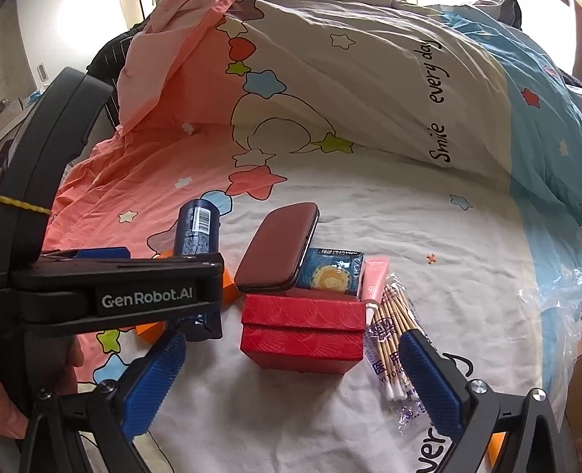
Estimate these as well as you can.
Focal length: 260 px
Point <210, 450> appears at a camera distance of 131 mm.
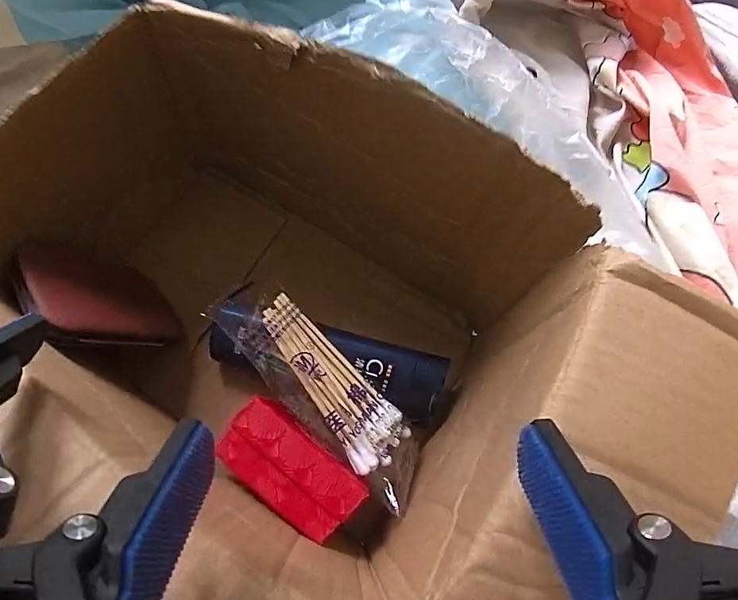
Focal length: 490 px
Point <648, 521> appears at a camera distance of 72 mm.
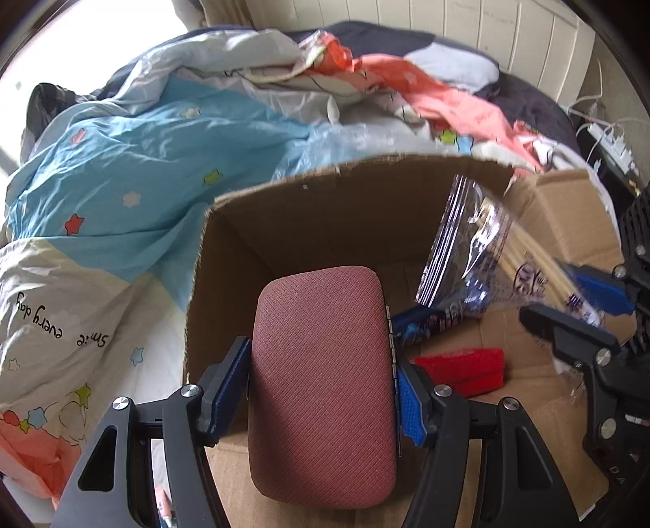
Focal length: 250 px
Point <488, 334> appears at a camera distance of 222 mm.
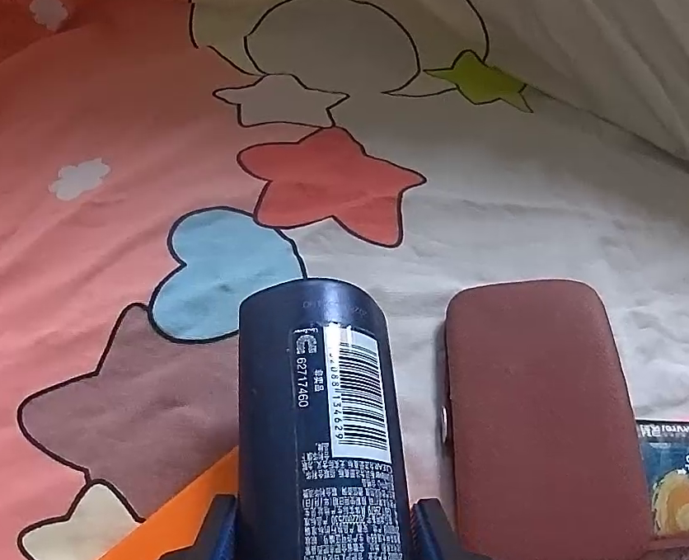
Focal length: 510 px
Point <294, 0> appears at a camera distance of 290 mm.
